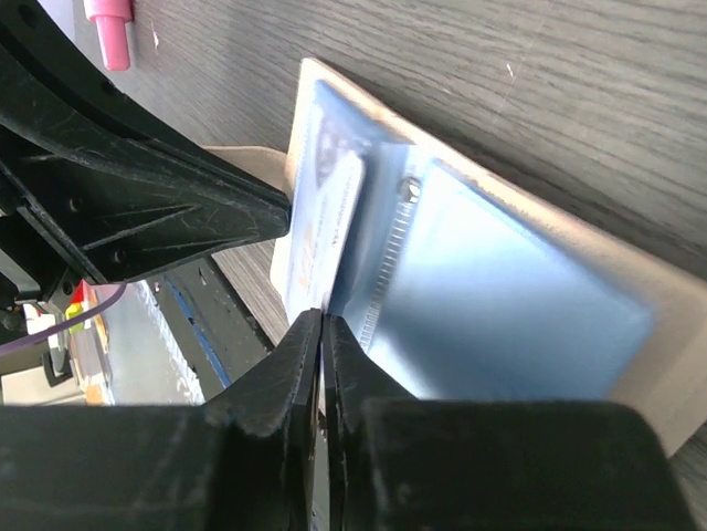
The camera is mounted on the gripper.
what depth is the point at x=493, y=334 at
12 centimeters.

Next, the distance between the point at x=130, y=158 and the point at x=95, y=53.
41 centimeters.

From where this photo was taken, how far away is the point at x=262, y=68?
21 centimeters.

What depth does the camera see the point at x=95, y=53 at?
47 centimeters.

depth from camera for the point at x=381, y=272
15 centimeters.

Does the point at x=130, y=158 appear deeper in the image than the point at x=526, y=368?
Yep.

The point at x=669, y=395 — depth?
9 centimeters.

